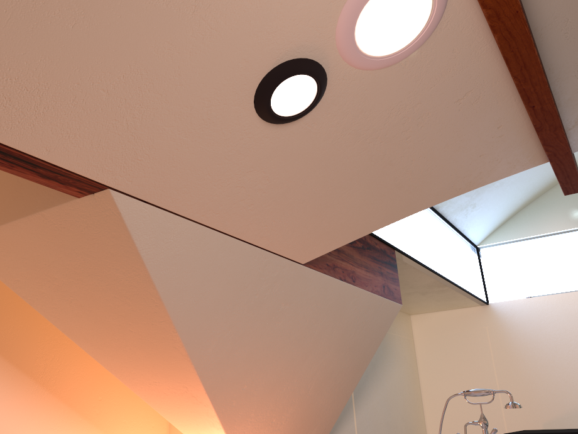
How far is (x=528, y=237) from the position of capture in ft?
18.1

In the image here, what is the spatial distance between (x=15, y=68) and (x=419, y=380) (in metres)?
5.20

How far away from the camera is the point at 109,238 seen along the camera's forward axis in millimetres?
1732

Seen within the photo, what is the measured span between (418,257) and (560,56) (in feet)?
7.04

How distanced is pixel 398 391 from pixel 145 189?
409 cm

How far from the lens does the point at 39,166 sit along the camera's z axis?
1.43 metres

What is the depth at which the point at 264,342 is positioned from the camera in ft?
8.10

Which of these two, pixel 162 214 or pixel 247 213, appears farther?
pixel 247 213

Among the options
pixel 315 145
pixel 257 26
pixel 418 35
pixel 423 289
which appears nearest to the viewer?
pixel 257 26

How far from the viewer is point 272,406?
2.76 meters

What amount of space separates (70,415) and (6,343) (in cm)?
51

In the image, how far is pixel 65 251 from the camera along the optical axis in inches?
72.3

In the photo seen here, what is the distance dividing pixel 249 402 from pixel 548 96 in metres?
1.83

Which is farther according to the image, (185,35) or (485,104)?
(485,104)

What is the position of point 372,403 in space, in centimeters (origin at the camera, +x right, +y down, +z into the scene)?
(69, 154, 456)

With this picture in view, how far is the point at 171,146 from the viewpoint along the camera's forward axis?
1.58 meters

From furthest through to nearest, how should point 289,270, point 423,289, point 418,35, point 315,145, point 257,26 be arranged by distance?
1. point 423,289
2. point 289,270
3. point 315,145
4. point 418,35
5. point 257,26

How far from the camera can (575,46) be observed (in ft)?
6.93

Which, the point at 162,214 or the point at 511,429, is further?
the point at 511,429

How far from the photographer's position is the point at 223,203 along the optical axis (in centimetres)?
187

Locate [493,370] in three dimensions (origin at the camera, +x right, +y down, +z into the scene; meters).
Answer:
(1.94, 1.46, 5.28)

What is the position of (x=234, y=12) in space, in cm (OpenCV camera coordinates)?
(-14, -50, 138)

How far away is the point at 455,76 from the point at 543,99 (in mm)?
463
